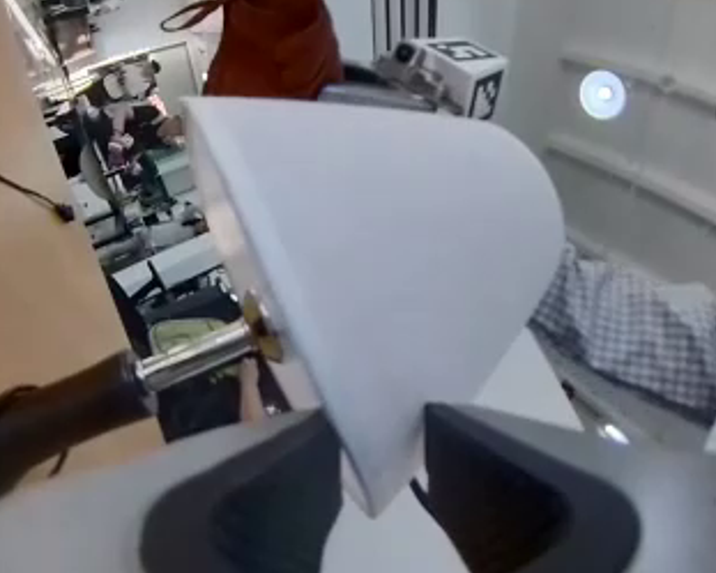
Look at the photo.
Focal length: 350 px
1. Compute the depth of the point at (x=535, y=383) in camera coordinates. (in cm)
about 241.1cm
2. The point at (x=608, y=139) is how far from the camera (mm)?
about 3295mm
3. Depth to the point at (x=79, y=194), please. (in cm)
about 206.6cm
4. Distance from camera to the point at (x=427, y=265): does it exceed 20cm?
nope
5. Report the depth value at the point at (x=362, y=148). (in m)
about 0.118m
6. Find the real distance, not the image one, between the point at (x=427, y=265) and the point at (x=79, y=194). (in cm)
about 288.8cm
